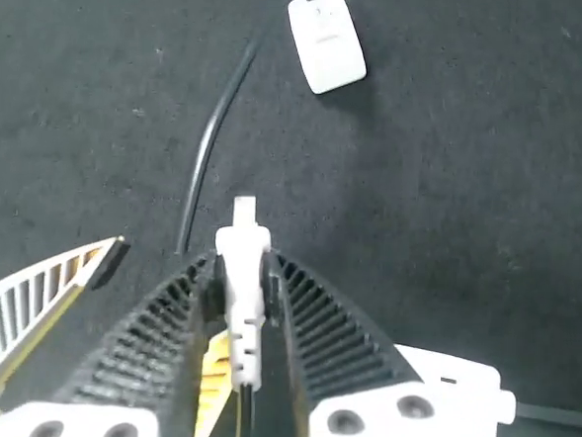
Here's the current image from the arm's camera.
| excess range of point (78, 145) relative to point (463, 172) | 5.4 cm. |
| excess range of point (117, 155) relative to point (477, 324) | 6.1 cm. |
| sensor-to-point (514, 279) distance | 18.3 cm. |
| point (307, 233) z-depth | 20.7 cm. |
| point (507, 82) depth estimate | 20.0 cm. |
